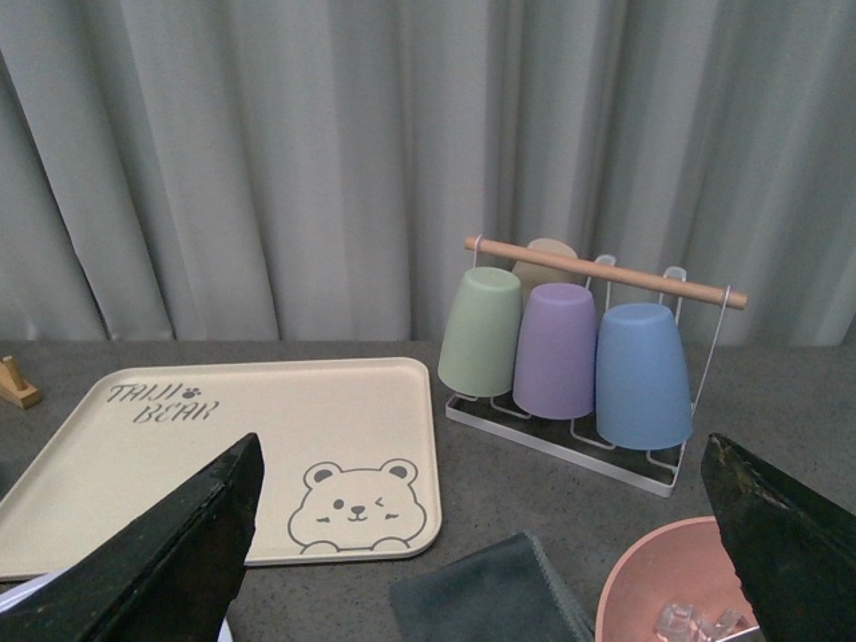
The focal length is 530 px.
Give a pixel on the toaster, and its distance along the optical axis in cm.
not in the image
